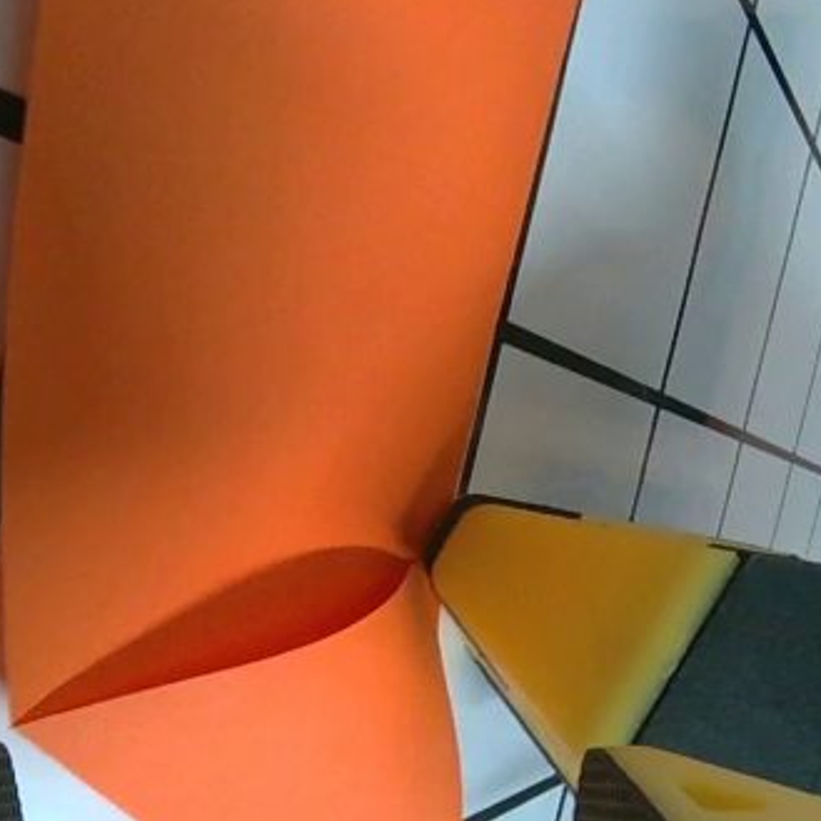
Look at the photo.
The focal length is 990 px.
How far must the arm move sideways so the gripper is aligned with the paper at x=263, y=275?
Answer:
Best guess: 0.4cm left.
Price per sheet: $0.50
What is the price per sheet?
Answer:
The price is $0.50 per sheet.
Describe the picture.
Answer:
A close-up shows a large, creased orange sheet beside a yellow and dark grey object, with a pale, dark-lined surface behind them.
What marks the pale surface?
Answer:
Dark straight lines cross it, forming a grid-like pattern.
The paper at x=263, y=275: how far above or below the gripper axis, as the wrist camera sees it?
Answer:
Should be 3.7cm up.
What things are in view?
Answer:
A folded orange sheet, a yellow and dark grey object, a pale surface with dark lines, and dark ridged gripper tips at the bottom edge.
